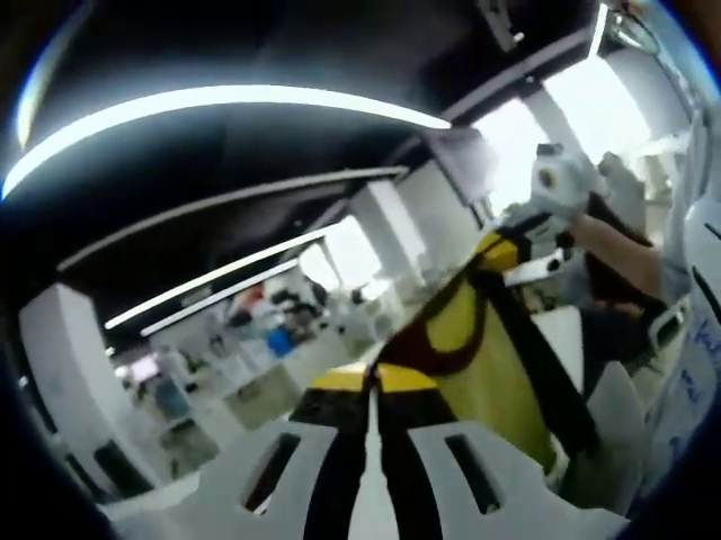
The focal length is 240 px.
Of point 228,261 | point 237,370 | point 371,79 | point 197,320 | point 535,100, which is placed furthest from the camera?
point 197,320

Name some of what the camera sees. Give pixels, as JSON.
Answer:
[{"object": "yellow garment", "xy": [483, 351]}]

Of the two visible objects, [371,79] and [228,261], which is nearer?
[371,79]

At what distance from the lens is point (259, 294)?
5.652 metres

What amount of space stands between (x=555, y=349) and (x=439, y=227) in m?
4.415

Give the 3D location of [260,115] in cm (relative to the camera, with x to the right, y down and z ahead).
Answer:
(-111.7, -153.8, 192.2)

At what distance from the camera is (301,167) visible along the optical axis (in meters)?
3.183

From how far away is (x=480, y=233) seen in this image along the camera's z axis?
1063 mm

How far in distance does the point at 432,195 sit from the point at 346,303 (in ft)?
10.522

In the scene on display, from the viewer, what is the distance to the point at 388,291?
3373 mm

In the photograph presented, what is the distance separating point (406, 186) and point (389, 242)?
1.388 m

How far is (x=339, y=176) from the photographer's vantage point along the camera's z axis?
3.539m

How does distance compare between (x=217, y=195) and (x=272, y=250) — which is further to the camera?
(x=272, y=250)

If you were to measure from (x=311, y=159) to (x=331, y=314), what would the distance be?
2171 mm

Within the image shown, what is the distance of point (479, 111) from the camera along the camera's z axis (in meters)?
3.598

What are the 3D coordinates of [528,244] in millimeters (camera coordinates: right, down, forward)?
(172, -23, 220)

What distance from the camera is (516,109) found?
10.445 feet

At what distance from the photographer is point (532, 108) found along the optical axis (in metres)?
2.994
